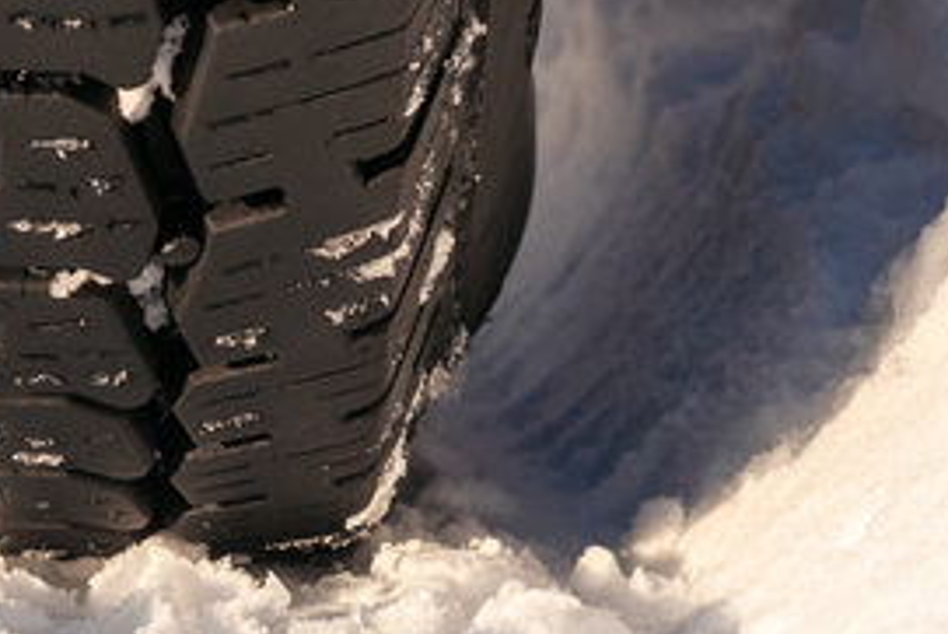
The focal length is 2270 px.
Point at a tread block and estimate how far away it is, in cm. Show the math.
Position in the image: (323, 253)
Opposite edges: (190, 338), (453, 173)
Size in the image = sqrt((453 - 190)^2 + (338 - 173)^2) = 310 px
Actual size ≈ 5.0 cm
Distance = focal length * actual size / size in the image = 2270 * 5.0 / 310 = 36.6 cm
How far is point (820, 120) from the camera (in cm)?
50.6
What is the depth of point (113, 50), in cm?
33.5
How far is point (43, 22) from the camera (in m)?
0.33
